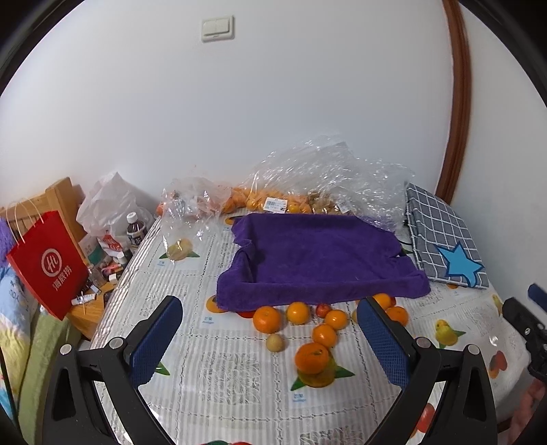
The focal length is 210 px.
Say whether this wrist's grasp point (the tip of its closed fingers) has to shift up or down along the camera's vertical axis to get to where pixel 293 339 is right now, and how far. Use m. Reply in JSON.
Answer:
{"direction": "down", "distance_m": 0.110}

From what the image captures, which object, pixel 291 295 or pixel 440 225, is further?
pixel 440 225

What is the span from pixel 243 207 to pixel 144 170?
36.7 centimetres

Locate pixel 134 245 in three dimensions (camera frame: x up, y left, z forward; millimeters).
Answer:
(-22, 370, 489)

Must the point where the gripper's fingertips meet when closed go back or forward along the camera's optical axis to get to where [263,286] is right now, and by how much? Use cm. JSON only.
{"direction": "forward", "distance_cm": 17.7}

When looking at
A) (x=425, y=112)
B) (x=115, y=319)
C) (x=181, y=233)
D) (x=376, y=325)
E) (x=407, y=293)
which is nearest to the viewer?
(x=376, y=325)

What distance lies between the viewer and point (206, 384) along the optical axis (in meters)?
0.210

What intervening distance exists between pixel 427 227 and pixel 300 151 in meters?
0.396

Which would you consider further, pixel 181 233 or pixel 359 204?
pixel 359 204

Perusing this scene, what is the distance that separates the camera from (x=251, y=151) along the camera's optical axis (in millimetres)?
567

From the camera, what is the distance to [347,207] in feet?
1.622

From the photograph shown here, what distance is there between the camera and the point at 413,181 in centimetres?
61.4

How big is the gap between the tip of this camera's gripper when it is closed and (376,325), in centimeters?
6.8

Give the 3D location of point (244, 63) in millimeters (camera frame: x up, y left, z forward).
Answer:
(461, 69, 413)

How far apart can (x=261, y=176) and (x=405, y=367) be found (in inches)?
21.15

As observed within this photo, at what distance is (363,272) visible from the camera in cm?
37.2

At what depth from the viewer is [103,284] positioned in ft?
1.704

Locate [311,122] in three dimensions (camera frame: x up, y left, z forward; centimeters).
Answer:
(32.3, -11.6, 51.7)

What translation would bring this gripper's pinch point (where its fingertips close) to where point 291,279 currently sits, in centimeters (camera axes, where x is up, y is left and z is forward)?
(-3.8, -3.7, 23.0)

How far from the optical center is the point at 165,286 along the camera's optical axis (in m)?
0.341

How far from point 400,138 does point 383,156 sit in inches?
3.56

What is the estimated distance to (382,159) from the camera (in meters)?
0.575

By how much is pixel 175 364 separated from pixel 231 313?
0.119m

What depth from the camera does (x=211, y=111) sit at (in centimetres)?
49.1

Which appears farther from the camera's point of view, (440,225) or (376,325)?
(440,225)

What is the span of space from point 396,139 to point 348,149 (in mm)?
184

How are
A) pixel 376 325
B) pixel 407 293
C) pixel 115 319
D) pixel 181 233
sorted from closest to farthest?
pixel 376 325 → pixel 115 319 → pixel 407 293 → pixel 181 233
